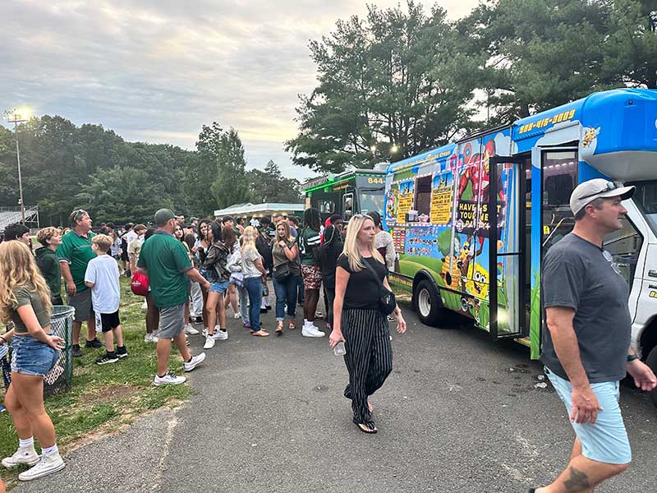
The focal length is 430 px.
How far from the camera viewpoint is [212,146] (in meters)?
48.5

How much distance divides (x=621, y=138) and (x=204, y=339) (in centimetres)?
601

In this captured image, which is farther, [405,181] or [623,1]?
[623,1]

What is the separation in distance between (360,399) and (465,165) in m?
3.69

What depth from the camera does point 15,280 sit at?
3020 mm

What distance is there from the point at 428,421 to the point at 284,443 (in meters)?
1.32

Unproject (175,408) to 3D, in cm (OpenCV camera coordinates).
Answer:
(-154, 163, 431)

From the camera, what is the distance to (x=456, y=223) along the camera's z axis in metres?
6.17

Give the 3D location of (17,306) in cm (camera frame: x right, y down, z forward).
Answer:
(-216, 42, 298)

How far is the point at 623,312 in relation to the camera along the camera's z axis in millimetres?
2145

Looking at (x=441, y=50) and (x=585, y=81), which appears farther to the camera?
(x=441, y=50)

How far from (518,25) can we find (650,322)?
15194 millimetres

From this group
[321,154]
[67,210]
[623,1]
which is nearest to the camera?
[623,1]

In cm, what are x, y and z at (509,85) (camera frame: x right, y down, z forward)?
(647, -574, 1534)

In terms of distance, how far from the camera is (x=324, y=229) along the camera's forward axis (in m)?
6.46

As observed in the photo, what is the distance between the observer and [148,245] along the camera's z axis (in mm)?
4875

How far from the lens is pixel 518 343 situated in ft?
20.5

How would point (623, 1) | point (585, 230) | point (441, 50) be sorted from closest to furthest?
point (585, 230) → point (623, 1) → point (441, 50)

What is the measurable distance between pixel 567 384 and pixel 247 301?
5811mm

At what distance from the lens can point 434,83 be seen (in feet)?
72.5

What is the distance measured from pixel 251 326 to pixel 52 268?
2980 mm

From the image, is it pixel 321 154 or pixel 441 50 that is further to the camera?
pixel 321 154

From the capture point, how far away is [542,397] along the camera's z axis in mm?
4418
